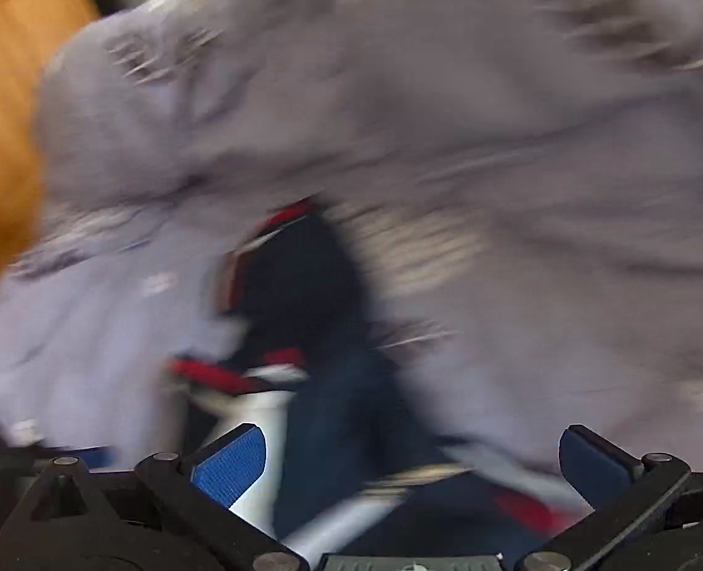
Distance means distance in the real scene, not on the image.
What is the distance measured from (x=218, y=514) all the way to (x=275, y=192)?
1.474 ft

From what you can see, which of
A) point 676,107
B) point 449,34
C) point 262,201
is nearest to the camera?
point 676,107

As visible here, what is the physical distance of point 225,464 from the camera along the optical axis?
99 millimetres

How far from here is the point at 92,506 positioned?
0.066 metres

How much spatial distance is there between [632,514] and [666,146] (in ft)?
0.840

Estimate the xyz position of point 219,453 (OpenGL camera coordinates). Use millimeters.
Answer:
(-31, -38, -98)

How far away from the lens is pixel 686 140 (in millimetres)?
215

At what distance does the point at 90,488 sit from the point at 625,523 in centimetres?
9.5

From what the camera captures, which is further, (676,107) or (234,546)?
(676,107)

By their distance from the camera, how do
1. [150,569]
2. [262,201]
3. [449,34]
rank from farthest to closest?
[262,201], [449,34], [150,569]

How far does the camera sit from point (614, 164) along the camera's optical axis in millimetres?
260

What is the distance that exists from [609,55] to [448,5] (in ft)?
0.360

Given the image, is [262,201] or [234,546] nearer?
[234,546]

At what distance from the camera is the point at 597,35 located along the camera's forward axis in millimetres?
210

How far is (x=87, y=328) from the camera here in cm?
46.8

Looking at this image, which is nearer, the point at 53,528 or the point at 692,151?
the point at 53,528

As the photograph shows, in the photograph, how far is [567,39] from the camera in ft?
0.735

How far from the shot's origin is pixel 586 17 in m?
0.209

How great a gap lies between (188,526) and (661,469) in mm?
88

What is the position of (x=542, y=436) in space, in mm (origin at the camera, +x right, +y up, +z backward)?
(119, -95, -262)

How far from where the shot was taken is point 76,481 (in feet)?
0.240

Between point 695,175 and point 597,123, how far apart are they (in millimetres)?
73

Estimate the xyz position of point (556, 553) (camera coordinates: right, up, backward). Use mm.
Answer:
(28, -38, -52)
